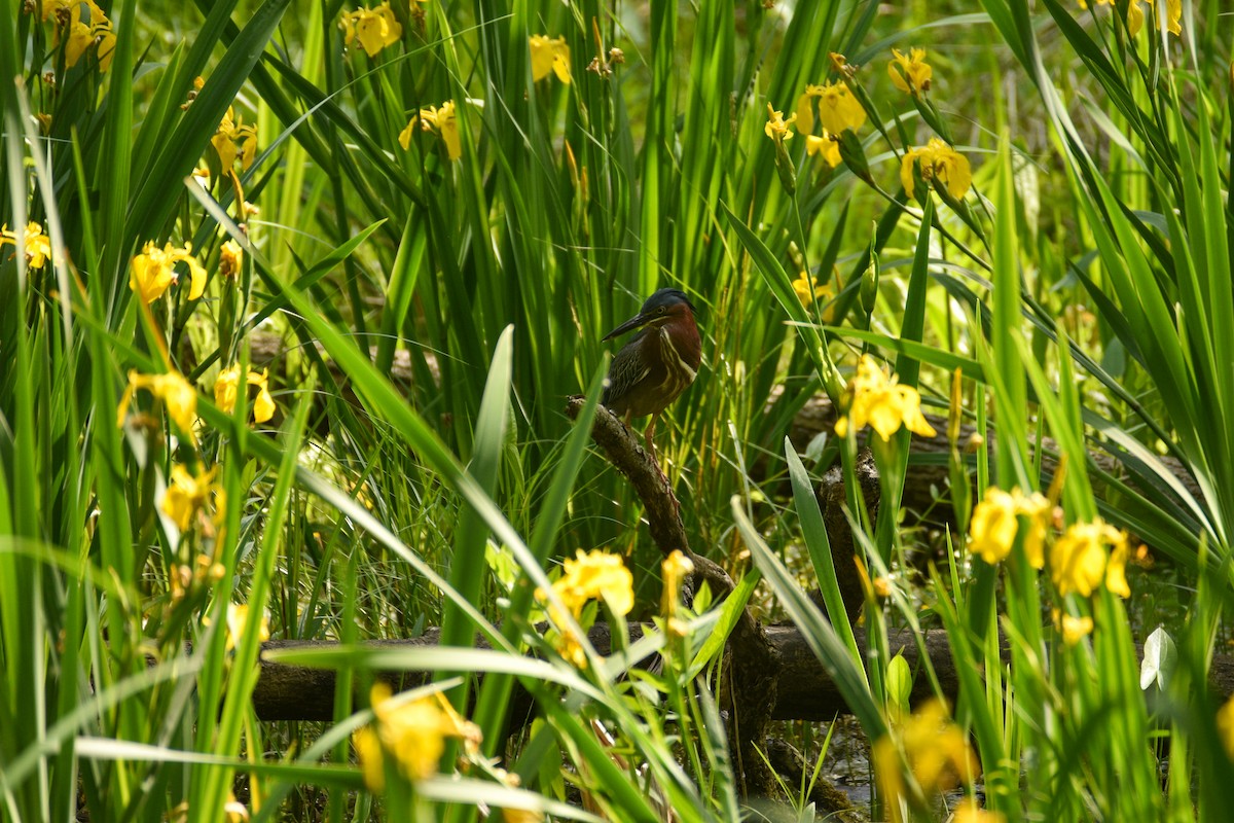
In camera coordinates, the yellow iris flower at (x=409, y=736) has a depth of 151cm.
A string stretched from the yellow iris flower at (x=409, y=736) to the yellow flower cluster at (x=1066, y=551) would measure 64cm.
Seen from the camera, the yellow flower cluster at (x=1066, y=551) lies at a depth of 175cm.
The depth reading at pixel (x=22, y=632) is 191cm.
